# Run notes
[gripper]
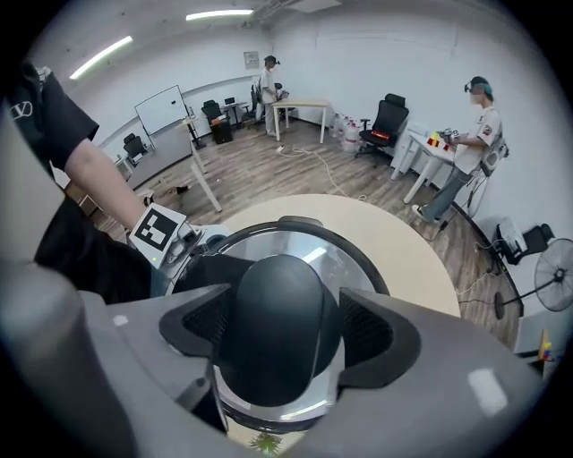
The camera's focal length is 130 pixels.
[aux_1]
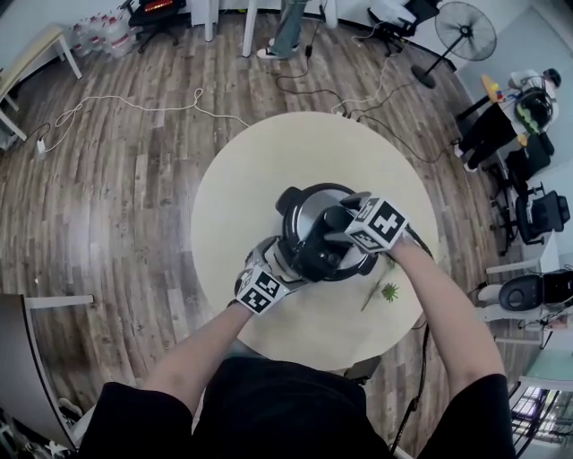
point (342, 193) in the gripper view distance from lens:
164 cm.
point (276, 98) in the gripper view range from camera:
224 cm.
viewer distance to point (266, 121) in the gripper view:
264 cm.
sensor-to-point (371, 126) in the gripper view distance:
200 cm.
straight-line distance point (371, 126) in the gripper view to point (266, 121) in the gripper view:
225 cm.
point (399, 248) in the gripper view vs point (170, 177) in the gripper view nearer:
Point (399, 248) in the gripper view.
